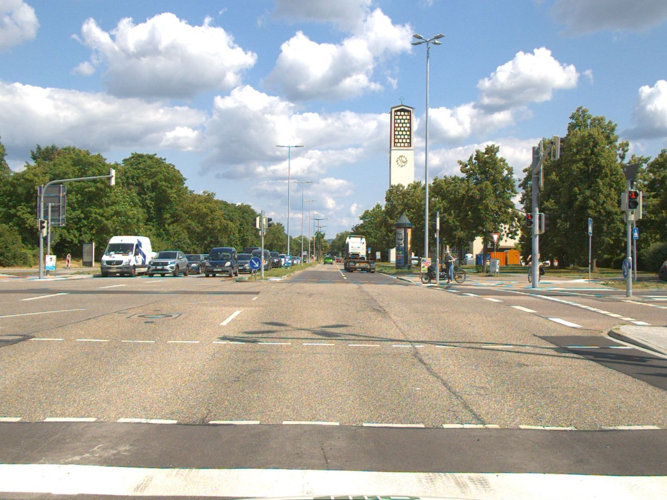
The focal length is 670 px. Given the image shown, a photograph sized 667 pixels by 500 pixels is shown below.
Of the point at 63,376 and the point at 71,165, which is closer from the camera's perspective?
the point at 63,376

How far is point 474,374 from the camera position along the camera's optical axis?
320 inches

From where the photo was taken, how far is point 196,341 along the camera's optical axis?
10502mm

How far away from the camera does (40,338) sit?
10.6 meters

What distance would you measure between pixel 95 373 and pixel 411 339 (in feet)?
17.4

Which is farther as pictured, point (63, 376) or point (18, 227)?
point (18, 227)

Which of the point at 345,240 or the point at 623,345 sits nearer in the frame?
the point at 623,345

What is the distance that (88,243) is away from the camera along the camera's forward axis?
7799cm

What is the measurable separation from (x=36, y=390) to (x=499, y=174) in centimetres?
4992

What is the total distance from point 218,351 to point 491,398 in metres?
4.12

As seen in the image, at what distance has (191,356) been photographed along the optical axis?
9.08 m

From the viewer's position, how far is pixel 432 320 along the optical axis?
14.1 metres

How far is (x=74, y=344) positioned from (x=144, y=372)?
270 cm

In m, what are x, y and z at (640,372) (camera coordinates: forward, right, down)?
(8.42, 3.83, 1.46)

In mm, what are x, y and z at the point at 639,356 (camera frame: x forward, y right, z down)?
(9677, 4388, 1447)

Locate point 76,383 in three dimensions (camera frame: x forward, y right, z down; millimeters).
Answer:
(7289, -2790, 1379)

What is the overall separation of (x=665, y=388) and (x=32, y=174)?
62663 millimetres

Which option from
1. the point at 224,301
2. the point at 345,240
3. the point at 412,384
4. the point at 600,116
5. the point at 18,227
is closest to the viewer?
the point at 412,384

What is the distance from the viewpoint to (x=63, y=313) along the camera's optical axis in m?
14.6

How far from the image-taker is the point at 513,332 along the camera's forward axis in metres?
12.1

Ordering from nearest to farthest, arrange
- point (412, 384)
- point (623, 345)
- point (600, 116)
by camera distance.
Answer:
point (412, 384), point (623, 345), point (600, 116)

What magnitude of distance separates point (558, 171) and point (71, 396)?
181 feet

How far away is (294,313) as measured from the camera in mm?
15089
